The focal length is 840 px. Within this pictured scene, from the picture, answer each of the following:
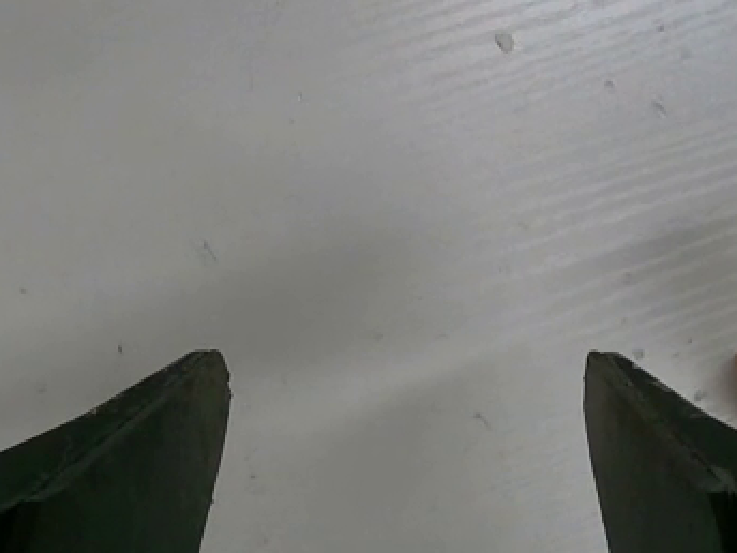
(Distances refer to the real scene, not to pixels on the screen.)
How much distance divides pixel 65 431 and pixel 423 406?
0.391ft

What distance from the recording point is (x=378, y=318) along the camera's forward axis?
21.2cm

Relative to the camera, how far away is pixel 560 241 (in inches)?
8.13

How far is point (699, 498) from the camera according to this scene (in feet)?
0.264

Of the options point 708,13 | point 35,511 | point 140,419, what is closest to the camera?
point 35,511

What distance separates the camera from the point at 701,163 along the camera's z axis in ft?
0.662

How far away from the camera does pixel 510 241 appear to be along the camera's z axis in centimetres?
20.7

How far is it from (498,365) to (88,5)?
0.434 ft

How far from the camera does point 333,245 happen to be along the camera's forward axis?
0.687 ft

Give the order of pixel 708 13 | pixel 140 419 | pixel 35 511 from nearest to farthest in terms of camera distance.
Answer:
pixel 35 511
pixel 140 419
pixel 708 13

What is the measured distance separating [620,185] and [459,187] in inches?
1.57

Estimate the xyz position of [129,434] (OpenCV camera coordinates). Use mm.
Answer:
(-30, 20, 107)

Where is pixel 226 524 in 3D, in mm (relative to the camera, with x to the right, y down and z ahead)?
(-37, 65, 222)

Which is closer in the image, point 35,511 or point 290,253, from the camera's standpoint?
point 35,511

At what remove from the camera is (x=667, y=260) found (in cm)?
20.6

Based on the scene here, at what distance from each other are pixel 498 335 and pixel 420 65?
0.227 feet

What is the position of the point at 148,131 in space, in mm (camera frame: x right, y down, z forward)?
(-53, -35, 208)

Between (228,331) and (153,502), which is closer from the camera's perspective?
(153,502)

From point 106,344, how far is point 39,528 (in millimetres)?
137

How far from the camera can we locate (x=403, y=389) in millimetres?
214

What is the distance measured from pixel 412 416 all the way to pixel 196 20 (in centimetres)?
11.1

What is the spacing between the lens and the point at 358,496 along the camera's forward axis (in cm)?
21.9
